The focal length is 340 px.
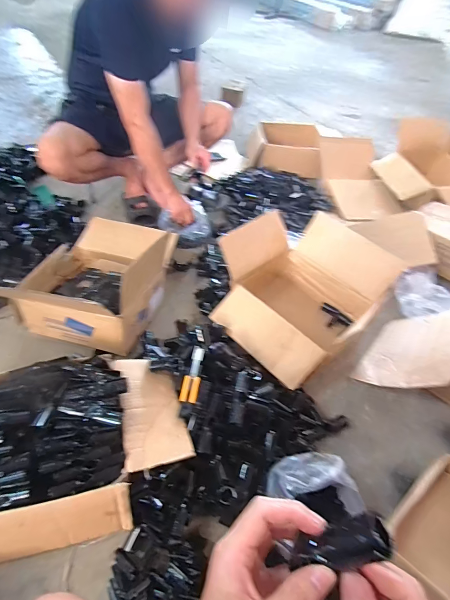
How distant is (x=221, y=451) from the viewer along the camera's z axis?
721mm

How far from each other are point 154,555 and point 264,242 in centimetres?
85.3

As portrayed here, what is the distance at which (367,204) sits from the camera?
1.70 m

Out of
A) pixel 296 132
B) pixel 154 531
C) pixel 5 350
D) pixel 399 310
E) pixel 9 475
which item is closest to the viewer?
pixel 9 475

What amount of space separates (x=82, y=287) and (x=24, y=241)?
26.6cm

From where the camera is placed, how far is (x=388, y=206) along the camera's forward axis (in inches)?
67.02

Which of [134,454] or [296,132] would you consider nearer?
[134,454]

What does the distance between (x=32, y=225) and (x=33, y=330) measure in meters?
0.44

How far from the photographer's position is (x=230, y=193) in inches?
59.31

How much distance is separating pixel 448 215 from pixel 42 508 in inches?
67.82

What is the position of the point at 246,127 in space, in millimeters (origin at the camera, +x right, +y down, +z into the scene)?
(118, -1075, 2249)

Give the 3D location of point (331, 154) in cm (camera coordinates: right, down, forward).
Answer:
(55.6, -77.5, 196.5)

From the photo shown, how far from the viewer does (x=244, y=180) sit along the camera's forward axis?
165.2 cm

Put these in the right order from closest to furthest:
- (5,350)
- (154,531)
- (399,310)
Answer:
(154,531) → (5,350) → (399,310)

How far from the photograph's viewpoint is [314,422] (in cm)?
84.7

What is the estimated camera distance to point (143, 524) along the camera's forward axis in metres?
0.63

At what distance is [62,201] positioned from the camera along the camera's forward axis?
137.2cm

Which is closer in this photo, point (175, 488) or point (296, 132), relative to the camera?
point (175, 488)

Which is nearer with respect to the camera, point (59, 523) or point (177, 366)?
point (59, 523)

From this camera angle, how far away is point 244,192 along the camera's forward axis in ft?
5.23

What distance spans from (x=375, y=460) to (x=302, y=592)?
0.75m

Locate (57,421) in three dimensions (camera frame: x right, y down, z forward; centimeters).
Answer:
(-33.4, 24.2, 62.1)

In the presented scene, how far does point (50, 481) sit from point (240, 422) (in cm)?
38.4
